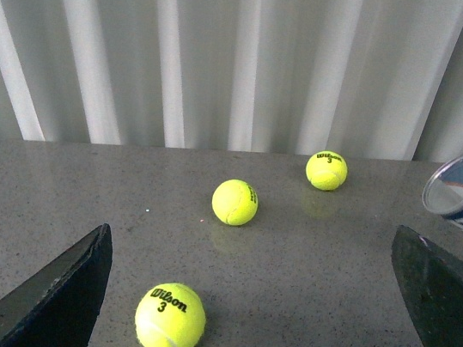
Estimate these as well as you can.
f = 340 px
<question>i wonder if the ball at <169, 319> is wider than 100 millimetres
A: No B: Yes</question>
<answer>A</answer>
